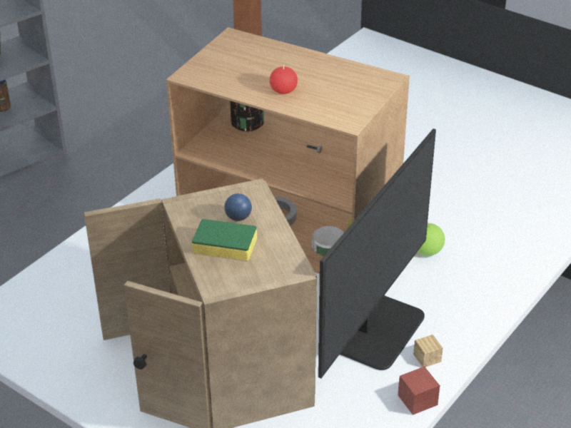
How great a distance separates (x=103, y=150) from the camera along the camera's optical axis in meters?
4.297

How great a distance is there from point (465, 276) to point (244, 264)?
28.79 inches

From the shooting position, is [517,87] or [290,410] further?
[517,87]

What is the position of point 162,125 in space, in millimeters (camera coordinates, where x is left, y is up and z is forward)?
(486, 351, 4432)

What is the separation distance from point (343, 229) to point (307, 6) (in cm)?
254.1

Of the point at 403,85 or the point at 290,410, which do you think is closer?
the point at 290,410

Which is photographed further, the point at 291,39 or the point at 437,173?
the point at 291,39

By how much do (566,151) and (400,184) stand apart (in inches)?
35.67

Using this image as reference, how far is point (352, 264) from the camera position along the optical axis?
2.294 meters

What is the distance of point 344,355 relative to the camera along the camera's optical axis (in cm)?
250.8

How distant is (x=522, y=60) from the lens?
3.374 meters

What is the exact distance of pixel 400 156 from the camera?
2.743 metres

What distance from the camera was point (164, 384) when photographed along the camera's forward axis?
2297 mm

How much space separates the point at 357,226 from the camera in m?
2.253

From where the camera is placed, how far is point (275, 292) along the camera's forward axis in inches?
84.90

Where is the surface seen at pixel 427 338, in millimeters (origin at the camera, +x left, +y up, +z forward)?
(-316, -276, 2490)

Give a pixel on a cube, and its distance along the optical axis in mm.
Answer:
[418,390], 2347 mm

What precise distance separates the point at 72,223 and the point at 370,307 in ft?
5.727

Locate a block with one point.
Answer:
(427, 351)
